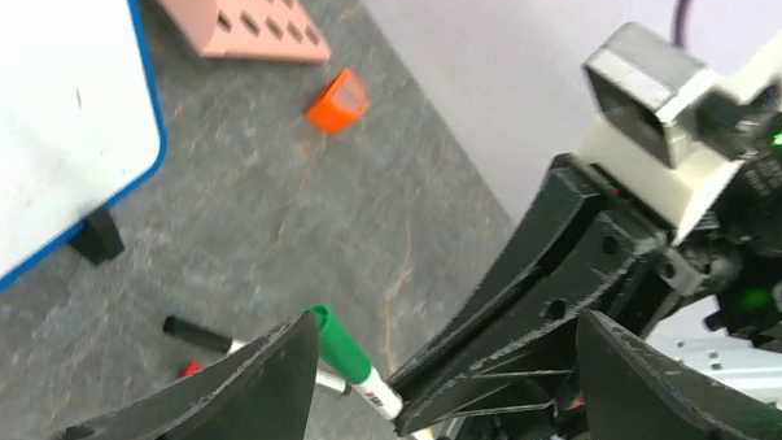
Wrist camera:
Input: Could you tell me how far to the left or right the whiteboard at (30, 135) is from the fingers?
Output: Left by 20 centimeters.
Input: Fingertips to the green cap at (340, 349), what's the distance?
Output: 4 centimeters.
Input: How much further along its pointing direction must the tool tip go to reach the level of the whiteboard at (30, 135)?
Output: 13 centimeters.
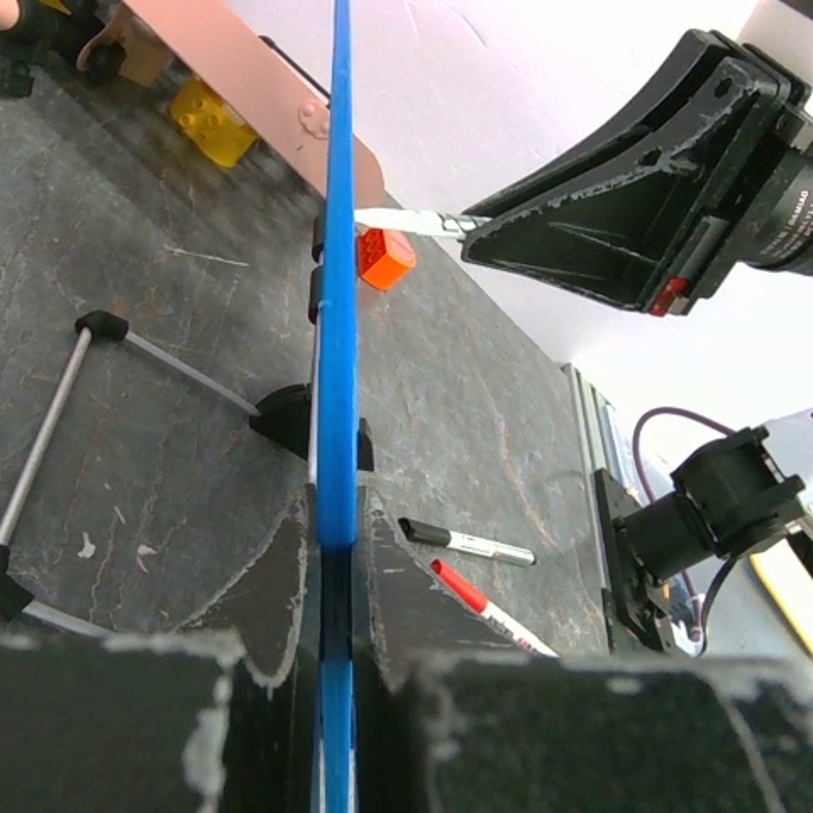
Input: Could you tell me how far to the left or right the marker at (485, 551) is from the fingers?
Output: Right by 9 centimeters.
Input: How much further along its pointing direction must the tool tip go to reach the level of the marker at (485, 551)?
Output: 15 centimeters.
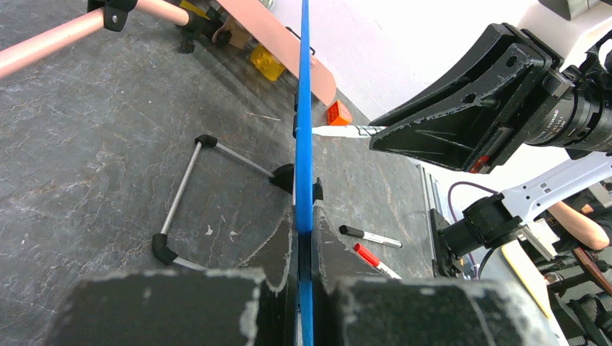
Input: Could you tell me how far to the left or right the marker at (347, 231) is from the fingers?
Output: Right by 5 centimeters.
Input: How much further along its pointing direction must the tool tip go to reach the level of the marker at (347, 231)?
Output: 13 centimeters.
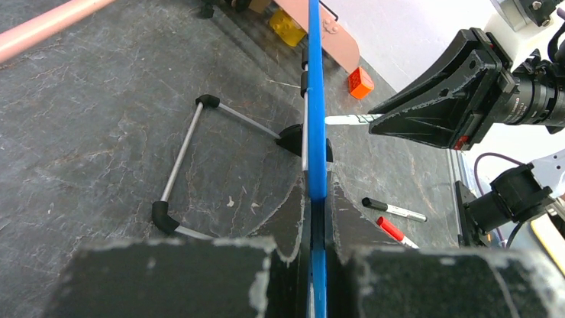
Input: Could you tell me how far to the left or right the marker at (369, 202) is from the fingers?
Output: Right by 6 centimeters.
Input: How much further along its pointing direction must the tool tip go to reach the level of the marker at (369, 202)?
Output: 13 centimeters.
